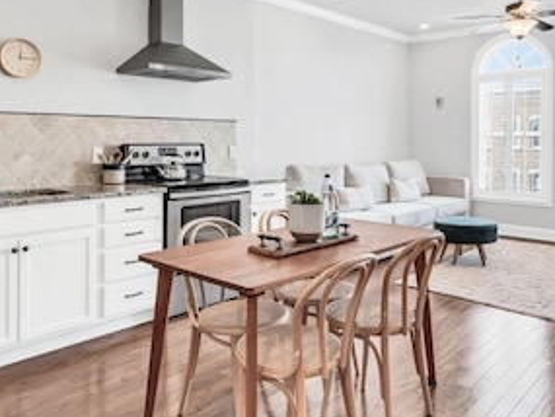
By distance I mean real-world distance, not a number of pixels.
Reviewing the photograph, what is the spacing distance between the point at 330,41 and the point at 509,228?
334cm

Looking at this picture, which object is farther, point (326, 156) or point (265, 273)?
point (326, 156)

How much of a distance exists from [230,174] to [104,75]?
154cm

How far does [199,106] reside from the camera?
189 inches

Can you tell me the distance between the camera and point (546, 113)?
6.61 meters

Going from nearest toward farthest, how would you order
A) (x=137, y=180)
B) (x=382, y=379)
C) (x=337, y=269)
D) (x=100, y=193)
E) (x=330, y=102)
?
1. (x=337, y=269)
2. (x=382, y=379)
3. (x=100, y=193)
4. (x=137, y=180)
5. (x=330, y=102)

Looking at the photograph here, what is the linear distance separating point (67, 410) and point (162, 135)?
2319 mm

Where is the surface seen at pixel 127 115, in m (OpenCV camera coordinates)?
(-1.18, -0.75, 4.28)

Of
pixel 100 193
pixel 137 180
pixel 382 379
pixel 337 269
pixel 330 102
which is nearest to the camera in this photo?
pixel 337 269

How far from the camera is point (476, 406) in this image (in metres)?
2.81

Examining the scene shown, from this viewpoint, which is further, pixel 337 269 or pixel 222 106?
pixel 222 106

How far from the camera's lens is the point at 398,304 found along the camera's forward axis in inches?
115

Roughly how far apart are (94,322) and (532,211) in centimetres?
550

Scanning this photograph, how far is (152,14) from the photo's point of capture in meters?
4.25

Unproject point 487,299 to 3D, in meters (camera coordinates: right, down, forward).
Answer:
(1.70, 0.70, 4.47)

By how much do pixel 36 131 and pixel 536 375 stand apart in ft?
11.5

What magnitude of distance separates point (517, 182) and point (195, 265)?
592 cm

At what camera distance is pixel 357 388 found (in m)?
2.99

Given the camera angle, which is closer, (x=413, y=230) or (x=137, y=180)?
(x=413, y=230)

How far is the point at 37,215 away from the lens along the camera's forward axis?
3284 millimetres

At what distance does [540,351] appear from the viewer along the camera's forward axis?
136 inches

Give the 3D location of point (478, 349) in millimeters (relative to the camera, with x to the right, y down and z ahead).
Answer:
(1257, 857, 3507)

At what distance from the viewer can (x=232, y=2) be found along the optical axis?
4.99 m
